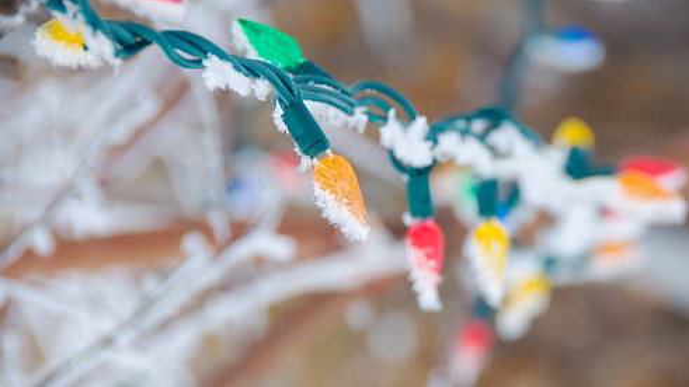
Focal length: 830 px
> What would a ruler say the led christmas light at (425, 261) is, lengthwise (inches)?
1.3in.
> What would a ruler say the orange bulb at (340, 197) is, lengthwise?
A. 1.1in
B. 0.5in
A
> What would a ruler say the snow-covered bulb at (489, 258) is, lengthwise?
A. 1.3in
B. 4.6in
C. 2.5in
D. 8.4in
A
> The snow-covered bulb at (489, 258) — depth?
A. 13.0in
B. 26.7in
A
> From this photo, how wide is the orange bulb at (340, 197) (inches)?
0.5in.
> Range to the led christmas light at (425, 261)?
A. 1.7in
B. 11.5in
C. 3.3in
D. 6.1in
B
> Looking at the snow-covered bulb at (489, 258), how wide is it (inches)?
0.6in.
